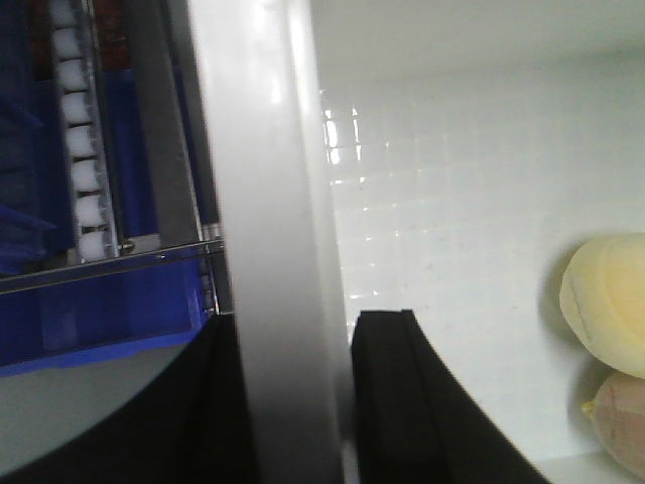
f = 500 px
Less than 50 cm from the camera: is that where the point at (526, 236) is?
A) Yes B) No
A) Yes
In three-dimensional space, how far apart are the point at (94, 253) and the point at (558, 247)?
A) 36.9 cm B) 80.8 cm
A) 36.9 cm
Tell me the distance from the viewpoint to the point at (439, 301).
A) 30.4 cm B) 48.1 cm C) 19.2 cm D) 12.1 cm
A) 30.4 cm
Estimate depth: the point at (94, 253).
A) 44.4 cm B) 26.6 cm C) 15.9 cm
A) 44.4 cm
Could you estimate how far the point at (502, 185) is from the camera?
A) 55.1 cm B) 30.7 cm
B) 30.7 cm
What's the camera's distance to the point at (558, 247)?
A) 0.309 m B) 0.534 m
A) 0.309 m
